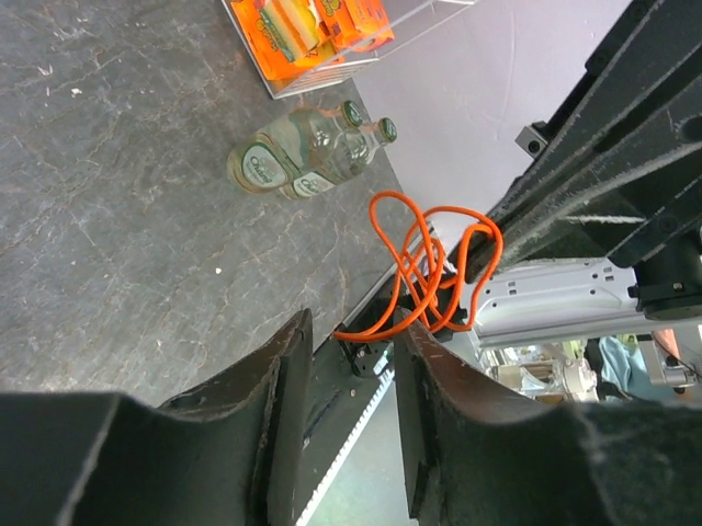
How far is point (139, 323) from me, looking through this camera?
about 37.3 cm

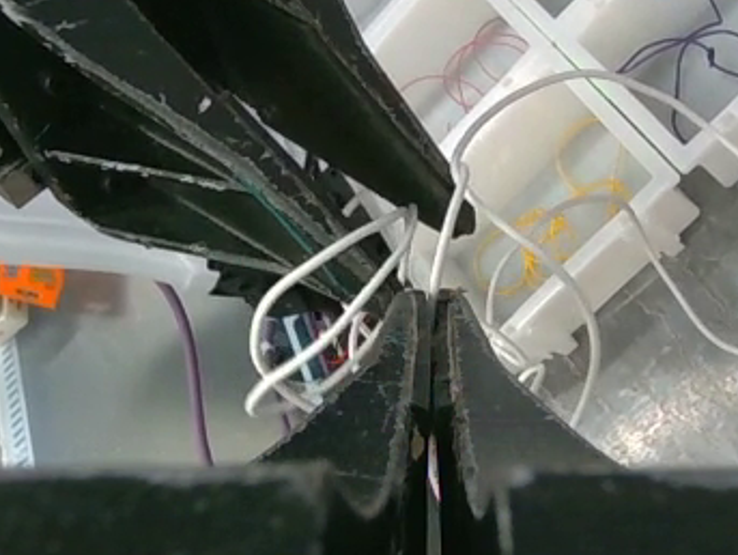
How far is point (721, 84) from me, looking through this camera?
about 48.4 cm

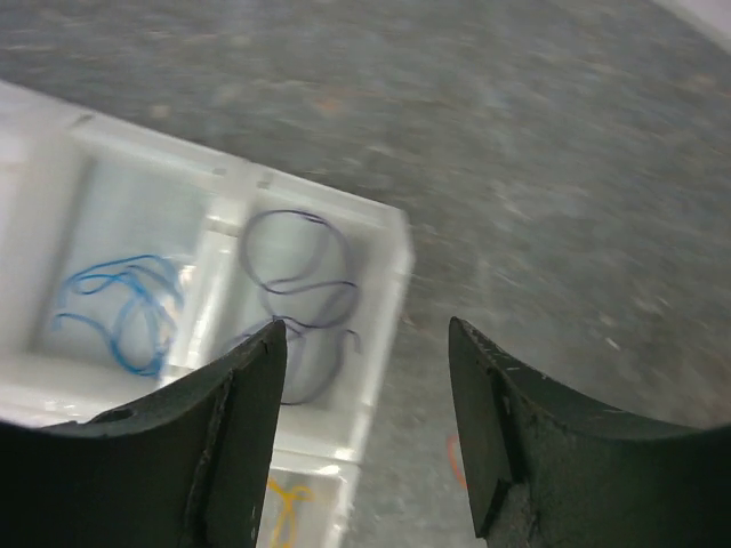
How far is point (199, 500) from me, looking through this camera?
about 7.4 cm

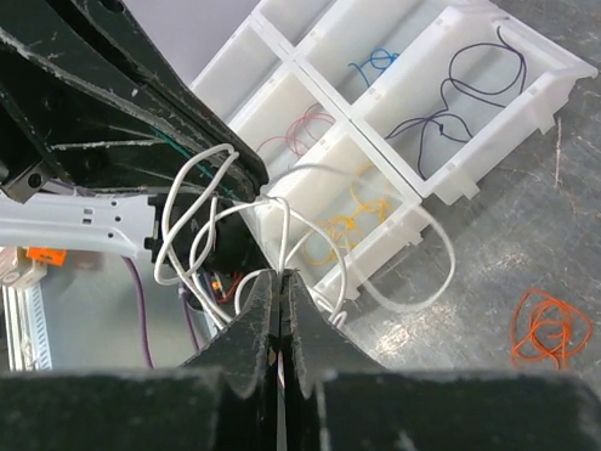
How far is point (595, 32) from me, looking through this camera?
about 45.3 cm

